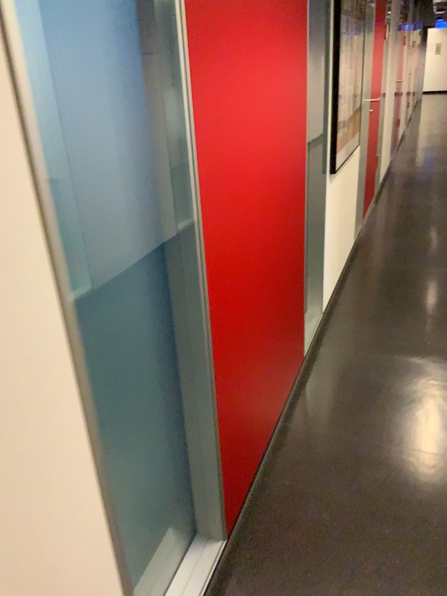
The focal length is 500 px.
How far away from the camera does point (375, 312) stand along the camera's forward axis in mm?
2949

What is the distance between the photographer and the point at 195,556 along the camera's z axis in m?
1.43

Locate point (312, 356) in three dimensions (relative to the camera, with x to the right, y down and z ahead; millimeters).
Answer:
(457, 331, 2541)

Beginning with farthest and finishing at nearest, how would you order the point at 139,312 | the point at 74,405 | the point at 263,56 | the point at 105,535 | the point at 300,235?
the point at 300,235
the point at 263,56
the point at 139,312
the point at 105,535
the point at 74,405

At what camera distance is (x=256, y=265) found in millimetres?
1552

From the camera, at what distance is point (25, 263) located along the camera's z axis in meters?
0.61

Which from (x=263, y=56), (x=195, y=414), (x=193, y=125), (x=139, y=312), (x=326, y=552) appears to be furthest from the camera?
(x=326, y=552)

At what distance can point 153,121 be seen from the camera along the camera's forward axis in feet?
3.41

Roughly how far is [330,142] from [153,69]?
1.73m

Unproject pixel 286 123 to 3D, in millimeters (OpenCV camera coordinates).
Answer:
(223, -588, 1740)

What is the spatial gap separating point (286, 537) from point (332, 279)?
1861 millimetres

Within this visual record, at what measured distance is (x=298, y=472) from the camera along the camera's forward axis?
1821mm

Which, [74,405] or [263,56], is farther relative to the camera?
[263,56]

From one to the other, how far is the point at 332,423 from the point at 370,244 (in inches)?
93.2

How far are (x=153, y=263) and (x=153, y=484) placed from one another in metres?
0.56

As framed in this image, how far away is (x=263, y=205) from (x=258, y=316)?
36cm

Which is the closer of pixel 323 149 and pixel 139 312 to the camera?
pixel 139 312

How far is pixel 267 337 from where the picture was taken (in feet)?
5.75

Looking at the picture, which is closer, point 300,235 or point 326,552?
point 326,552

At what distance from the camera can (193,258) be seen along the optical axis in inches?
43.7

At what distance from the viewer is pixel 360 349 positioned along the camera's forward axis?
2584 mm

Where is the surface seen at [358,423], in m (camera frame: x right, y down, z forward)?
(0.56, 0.55, 2.05)

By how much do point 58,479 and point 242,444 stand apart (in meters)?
1.01
